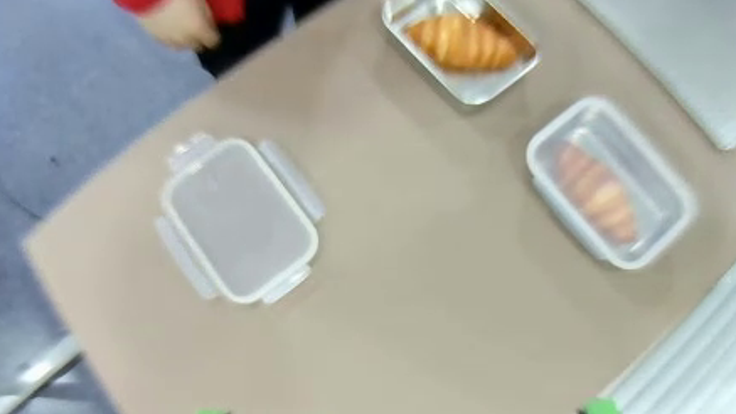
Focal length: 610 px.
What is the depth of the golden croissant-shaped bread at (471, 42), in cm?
76.9
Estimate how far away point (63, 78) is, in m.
1.683
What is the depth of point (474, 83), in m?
0.747
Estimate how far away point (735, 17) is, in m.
0.791
